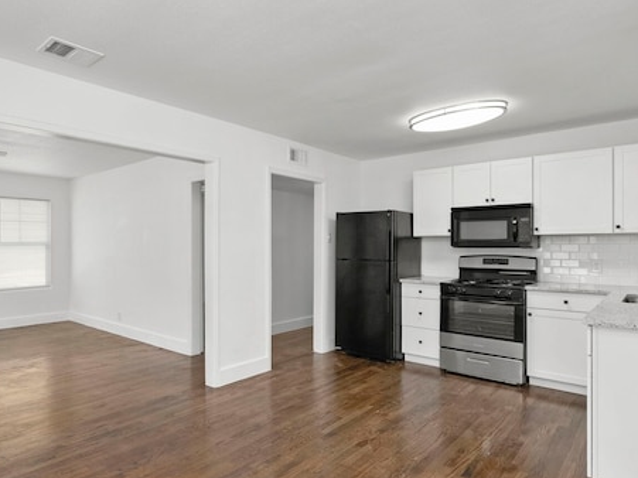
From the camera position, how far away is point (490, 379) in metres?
4.36

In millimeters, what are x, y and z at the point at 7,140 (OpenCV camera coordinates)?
(-3457, -1092, 4494)

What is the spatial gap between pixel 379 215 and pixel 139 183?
3.40 m

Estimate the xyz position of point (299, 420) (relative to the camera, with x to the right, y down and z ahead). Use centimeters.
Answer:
(-16, 137, 327)

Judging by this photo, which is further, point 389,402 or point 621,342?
point 389,402

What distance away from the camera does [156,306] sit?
560cm

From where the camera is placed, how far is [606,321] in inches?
90.9

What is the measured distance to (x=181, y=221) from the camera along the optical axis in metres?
5.24

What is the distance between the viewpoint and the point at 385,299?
4.98m

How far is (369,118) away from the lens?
160 inches

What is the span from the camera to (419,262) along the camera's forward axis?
550 cm

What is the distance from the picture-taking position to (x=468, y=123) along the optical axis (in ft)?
12.8

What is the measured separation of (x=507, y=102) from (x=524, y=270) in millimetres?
1839

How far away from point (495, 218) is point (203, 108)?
122 inches

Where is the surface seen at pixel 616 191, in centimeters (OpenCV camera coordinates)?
(260, -42, 411)

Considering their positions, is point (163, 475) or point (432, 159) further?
point (432, 159)

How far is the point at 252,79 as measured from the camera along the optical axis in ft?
10.1

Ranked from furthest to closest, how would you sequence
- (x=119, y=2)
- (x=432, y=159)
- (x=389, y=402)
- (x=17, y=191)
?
1. (x=17, y=191)
2. (x=432, y=159)
3. (x=389, y=402)
4. (x=119, y=2)

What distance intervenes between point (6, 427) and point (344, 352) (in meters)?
3.56

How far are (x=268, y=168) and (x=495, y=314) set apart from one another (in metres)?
2.68

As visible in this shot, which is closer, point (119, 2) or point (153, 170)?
point (119, 2)

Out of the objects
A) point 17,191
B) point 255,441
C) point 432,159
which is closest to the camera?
point 255,441

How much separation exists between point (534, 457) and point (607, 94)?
275 cm
